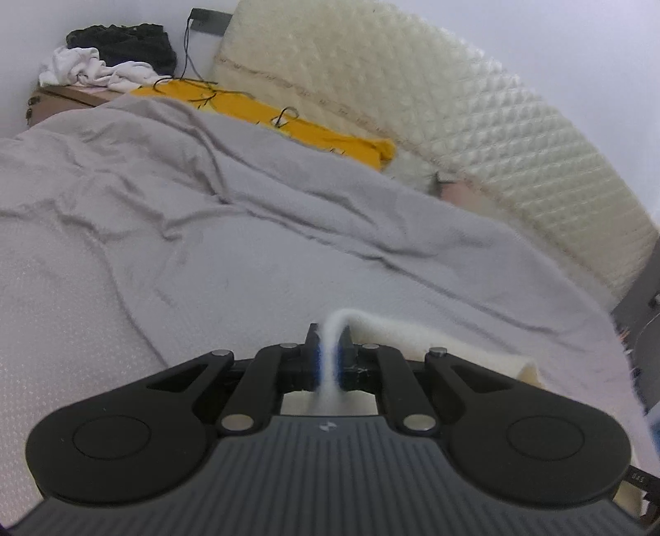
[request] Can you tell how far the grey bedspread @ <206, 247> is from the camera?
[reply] around 327mm
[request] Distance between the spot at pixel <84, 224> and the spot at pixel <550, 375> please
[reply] around 732mm
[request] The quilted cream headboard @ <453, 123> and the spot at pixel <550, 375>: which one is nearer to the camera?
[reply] the spot at pixel <550, 375>
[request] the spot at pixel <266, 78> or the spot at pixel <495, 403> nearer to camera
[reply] the spot at pixel <495, 403>
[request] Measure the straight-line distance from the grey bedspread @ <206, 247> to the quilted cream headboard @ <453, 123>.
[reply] around 724mm
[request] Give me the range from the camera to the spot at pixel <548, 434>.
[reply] around 45mm
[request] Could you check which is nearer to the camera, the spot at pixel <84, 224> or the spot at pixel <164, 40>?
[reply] the spot at pixel <84, 224>
